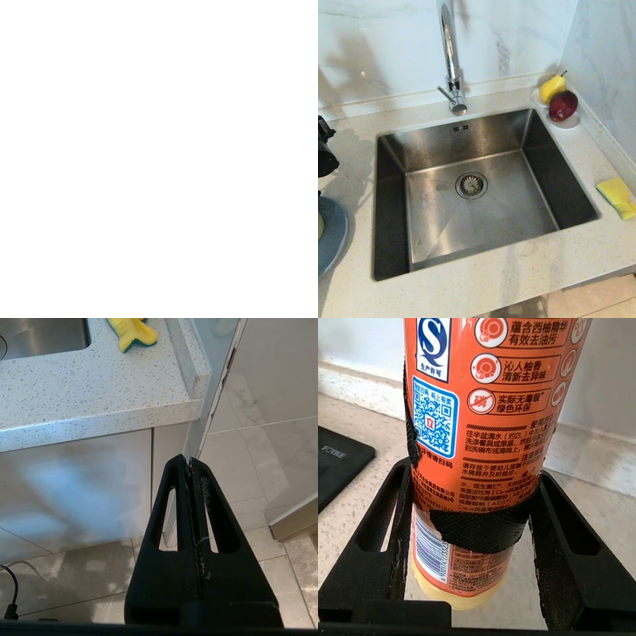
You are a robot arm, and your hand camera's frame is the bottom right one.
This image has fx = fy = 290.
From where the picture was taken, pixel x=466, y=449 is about 4 in away.
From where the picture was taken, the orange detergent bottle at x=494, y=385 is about 3 in away.
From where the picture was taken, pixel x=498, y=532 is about 4 in away.
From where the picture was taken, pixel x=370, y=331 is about 11 in away.
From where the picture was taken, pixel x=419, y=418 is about 4 in away.
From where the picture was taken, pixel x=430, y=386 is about 3 in away.
